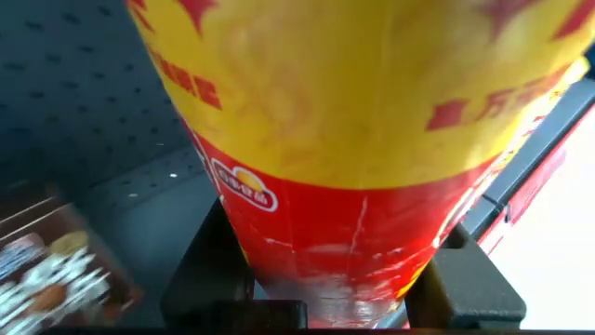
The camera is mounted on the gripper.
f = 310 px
Along the optical axis, the surface at column 283, row 249 lies beyond the can seen at column 353, row 111 by 2.6 centimeters.
The depth of the surface at column 288, row 131 is 4.1 centimeters.
The range from the camera to the surface at column 418, row 159 is 4.2 centimeters.
In this image, the depth of the surface at column 396, row 195 is roughly 4.7 centimeters.
When the surface at column 286, row 57 and the surface at column 487, row 201 are compared by camera distance, the farther is the surface at column 487, row 201.
In camera coordinates, the surface at column 208, row 91 has a depth of 4.1 centimeters.
